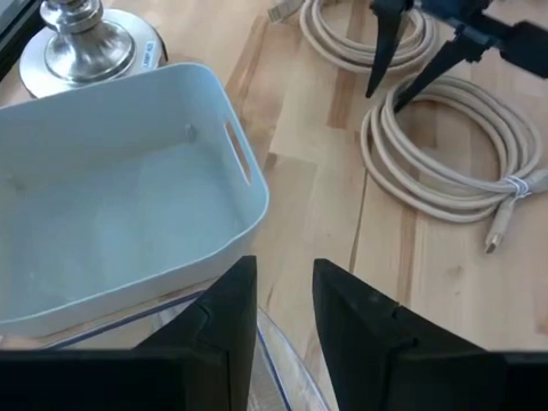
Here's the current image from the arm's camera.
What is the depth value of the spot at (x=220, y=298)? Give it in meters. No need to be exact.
0.08
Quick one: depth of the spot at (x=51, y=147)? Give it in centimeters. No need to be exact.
28
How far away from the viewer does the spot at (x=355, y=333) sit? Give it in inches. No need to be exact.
3
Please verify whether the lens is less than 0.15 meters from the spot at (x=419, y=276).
no
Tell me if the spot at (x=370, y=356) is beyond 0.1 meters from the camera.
no
